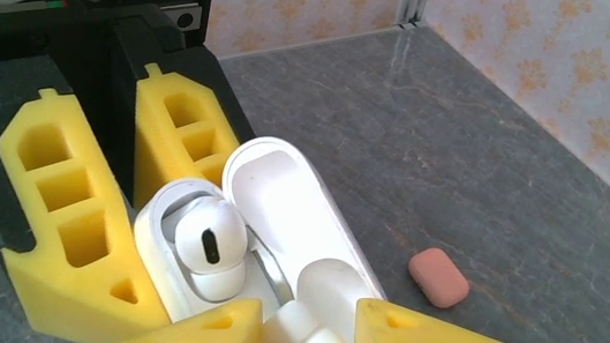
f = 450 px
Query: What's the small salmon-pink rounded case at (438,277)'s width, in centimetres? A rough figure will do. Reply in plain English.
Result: The physical width of the small salmon-pink rounded case at (438,277) comes out to 6 centimetres.
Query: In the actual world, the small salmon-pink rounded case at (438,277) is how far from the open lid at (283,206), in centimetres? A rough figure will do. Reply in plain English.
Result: The 3D distance between the small salmon-pink rounded case at (438,277) and the open lid at (283,206) comes to 38 centimetres.
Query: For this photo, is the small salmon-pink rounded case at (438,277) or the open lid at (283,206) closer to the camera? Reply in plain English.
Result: Between the small salmon-pink rounded case at (438,277) and the open lid at (283,206), the lens is nearest to the open lid.
